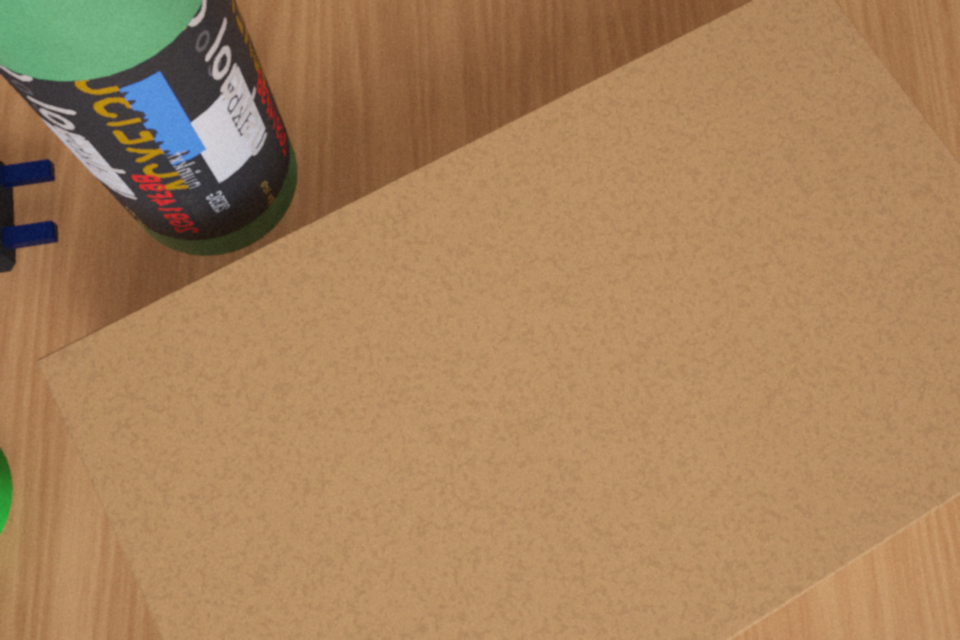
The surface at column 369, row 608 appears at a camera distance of 22.3 cm.
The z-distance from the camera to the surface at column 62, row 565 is 27.2 cm.
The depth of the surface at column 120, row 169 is 23.5 cm.
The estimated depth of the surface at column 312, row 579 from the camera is 22.5 cm.
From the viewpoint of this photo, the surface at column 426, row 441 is 23.5 cm away.
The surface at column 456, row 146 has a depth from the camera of 31.3 cm.
